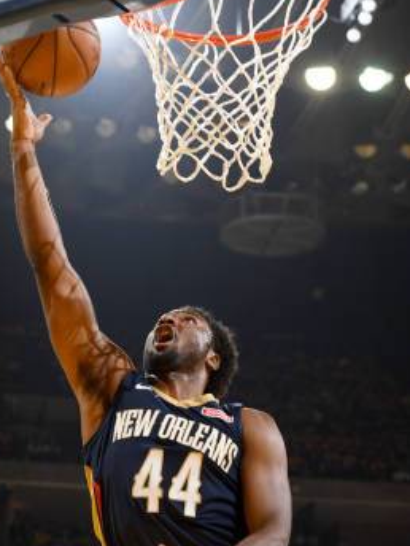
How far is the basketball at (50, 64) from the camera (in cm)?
388.5
